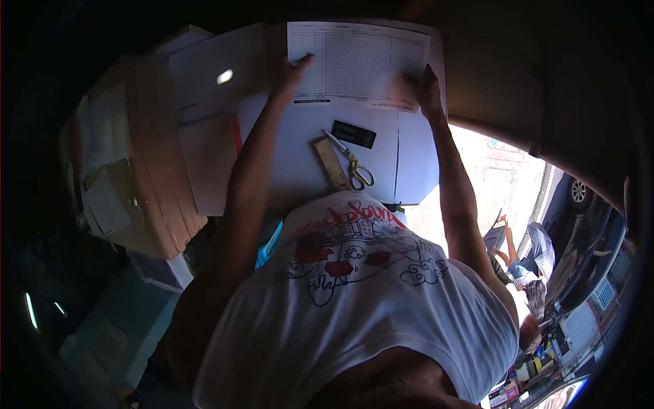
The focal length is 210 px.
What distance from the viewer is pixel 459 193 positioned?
0.35 m

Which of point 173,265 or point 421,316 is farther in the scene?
point 173,265

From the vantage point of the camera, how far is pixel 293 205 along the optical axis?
0.69 m

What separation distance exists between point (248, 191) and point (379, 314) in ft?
0.94

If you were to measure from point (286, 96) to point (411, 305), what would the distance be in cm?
41.2

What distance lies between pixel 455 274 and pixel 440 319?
82mm

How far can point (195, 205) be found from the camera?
0.64 metres

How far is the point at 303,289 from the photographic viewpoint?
20.1cm

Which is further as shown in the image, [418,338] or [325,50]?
[325,50]

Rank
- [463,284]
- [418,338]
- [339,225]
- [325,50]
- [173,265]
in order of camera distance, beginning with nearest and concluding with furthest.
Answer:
[418,338]
[463,284]
[339,225]
[325,50]
[173,265]

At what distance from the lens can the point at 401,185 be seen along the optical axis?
0.61m

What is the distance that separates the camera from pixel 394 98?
0.45 metres

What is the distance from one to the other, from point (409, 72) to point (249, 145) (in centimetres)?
39.4

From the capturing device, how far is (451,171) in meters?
0.36

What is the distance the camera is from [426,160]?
22.97 inches

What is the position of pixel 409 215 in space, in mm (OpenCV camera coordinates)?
(786, 151, 1709)

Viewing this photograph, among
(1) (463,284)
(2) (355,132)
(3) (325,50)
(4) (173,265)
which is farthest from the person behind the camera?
(4) (173,265)

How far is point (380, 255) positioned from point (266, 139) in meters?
0.28

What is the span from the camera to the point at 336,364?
0.440 ft

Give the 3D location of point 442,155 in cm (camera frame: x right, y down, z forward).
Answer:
(26.2, -9.2, 38.5)

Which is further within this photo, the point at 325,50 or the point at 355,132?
the point at 355,132

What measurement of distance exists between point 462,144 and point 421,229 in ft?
2.96

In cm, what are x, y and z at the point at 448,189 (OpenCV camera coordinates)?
(26.4, -1.8, 37.2)
